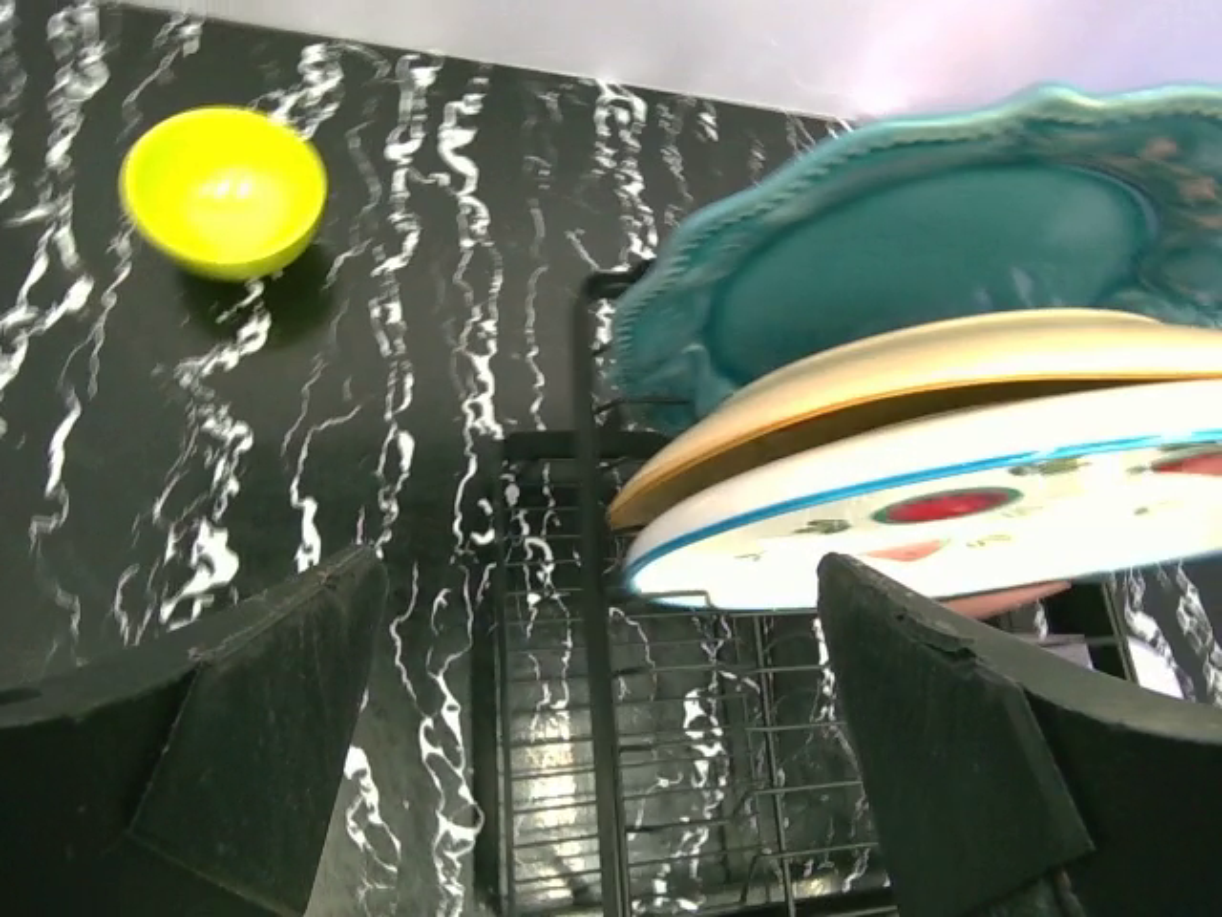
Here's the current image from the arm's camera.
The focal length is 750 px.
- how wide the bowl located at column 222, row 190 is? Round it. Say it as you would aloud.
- eleven centimetres
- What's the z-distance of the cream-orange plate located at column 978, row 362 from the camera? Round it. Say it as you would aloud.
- fourteen centimetres
